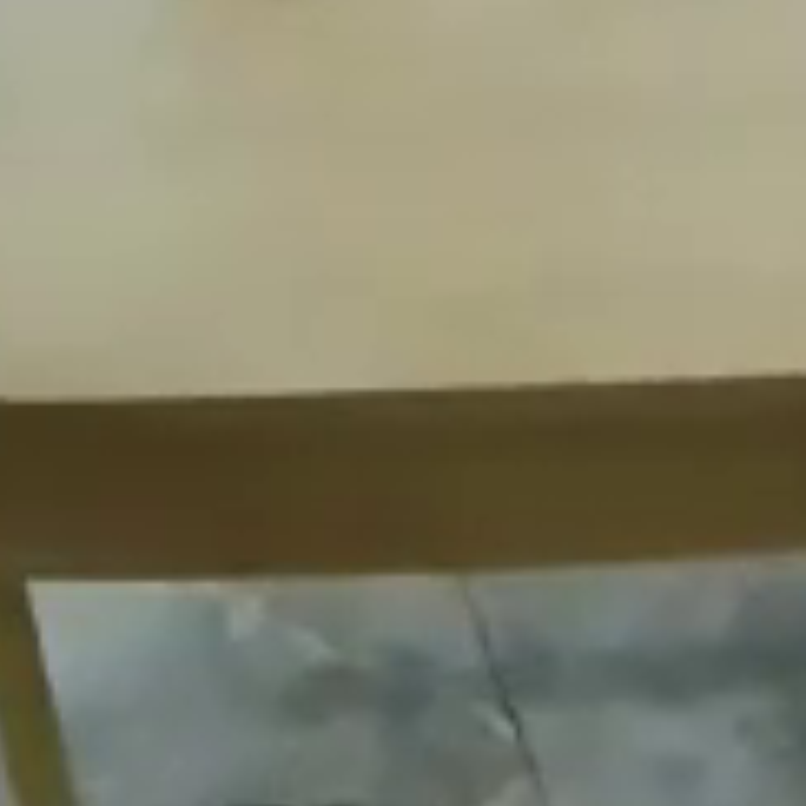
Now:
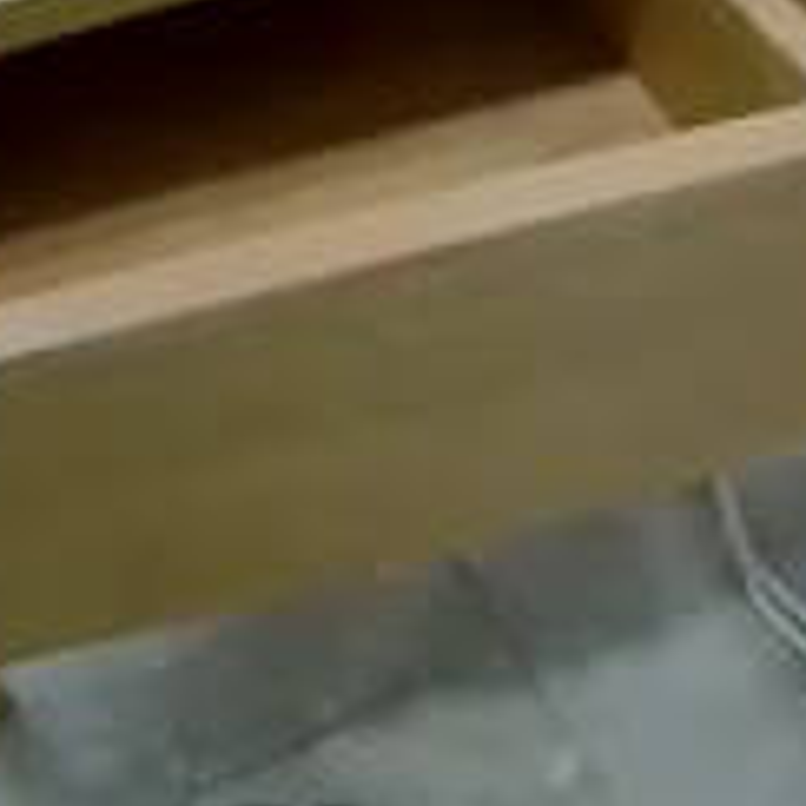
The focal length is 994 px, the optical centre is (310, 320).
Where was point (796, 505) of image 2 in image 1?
out of view
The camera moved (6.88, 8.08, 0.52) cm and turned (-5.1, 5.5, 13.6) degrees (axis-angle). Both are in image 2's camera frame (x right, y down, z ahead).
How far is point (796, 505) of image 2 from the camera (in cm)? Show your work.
Match in image 1: out of view, so can't triangulate
Estimated depth ≈ 60.4 cm
